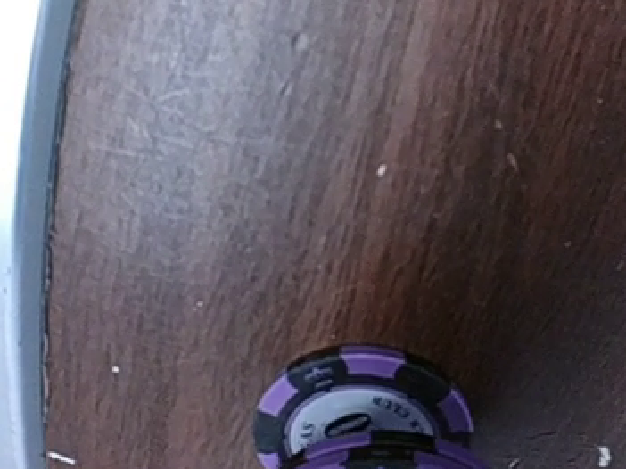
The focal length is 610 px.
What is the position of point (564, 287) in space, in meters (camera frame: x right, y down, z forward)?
(0.041, 0.009, 0.093)

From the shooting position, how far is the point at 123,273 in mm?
101

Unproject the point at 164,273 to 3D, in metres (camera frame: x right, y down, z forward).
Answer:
(-0.025, 0.007, 0.100)

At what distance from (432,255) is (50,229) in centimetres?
6.5

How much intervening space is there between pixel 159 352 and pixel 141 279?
0.015 metres

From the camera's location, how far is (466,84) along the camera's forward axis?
82 millimetres

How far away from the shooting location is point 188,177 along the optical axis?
9.3cm

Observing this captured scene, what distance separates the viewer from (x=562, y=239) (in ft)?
0.294

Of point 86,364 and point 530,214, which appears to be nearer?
point 530,214

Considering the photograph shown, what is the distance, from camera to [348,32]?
8.1 cm

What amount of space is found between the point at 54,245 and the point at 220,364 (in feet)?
0.118

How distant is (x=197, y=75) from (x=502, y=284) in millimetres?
57

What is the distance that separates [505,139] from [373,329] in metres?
0.038

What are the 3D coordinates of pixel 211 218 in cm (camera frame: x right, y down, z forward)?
(-1.6, -0.2, 9.5)

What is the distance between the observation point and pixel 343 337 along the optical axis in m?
0.101

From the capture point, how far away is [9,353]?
111 millimetres

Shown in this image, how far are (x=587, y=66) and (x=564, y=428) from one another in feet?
0.220

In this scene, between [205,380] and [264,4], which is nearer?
[264,4]

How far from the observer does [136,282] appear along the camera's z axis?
0.332 feet

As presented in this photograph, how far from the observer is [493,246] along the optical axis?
0.300ft

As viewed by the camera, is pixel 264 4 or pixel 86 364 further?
pixel 86 364
